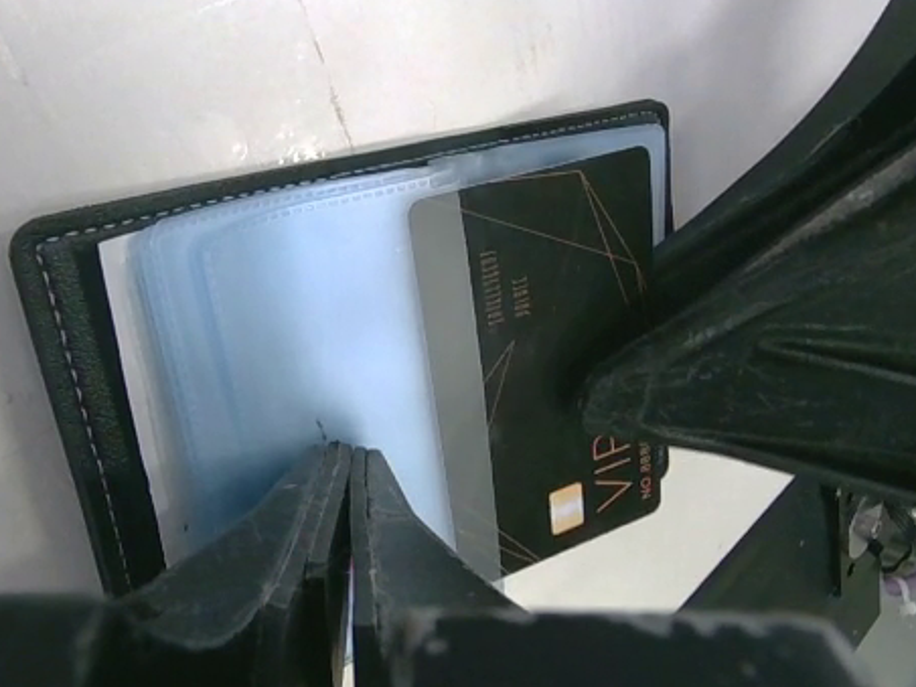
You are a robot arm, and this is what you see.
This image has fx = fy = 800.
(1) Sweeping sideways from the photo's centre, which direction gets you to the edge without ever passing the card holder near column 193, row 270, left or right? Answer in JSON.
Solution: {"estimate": "right"}
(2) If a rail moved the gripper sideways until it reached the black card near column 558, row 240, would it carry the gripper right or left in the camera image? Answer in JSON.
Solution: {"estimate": "right"}
